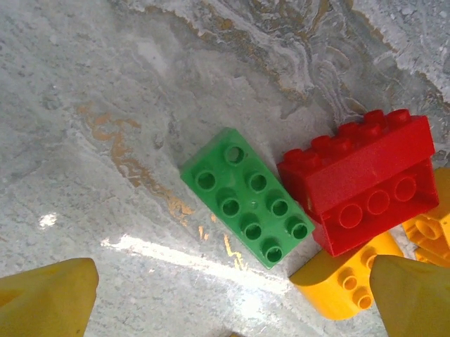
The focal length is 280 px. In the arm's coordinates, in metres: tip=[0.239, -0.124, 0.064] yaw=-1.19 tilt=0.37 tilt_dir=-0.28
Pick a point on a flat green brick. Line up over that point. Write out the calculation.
Flat green brick: at (246, 196)
Going straight down, the gripper lands at: (209, 221)
Offset right in the image ≈ 0.014 m
Offset up in the image ≈ 0.017 m
Image right, in the arm's axes = (cos(yaw), sin(yaw)) = (cos(-1.19), sin(-1.19)) = (0.372, -0.928)
Image up, in the arm's axes = (-sin(yaw), cos(yaw)) = (0.928, 0.372)
Move = offset right * image right + offset up * image up = 0.014 * (0.372, -0.928) + 0.017 * (0.928, 0.372) = (0.021, -0.007) m
Target = tip + move = (0.239, -0.124) + (0.021, -0.007) = (0.260, -0.131) m
Length of the move = sqrt(0.021^2 + (-0.007)^2) = 0.022 m
Lined up before the move (within 0.02 m)? 0.022 >= 0.02, so no
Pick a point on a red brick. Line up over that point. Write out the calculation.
Red brick: at (365, 179)
Going straight down, the gripper lands at: (209, 221)
Offset right in the image ≈ 0.065 m
Offset up in the image ≈ 0.026 m
Image right, in the arm's axes = (cos(yaw), sin(yaw)) = (cos(-1.19), sin(-1.19)) = (0.372, -0.928)
Image up, in the arm's axes = (-sin(yaw), cos(yaw)) = (0.928, 0.372)
Move = offset right * image right + offset up * image up = 0.065 * (0.372, -0.928) + 0.026 * (0.928, 0.372) = (0.048, -0.051) m
Target = tip + move = (0.239, -0.124) + (0.048, -0.051) = (0.287, -0.175) m
Length of the move = sqrt(0.048^2 + (-0.051)^2) = 0.070 m
Lined up before the move (within 0.02 m)? 0.070 >= 0.02, so no
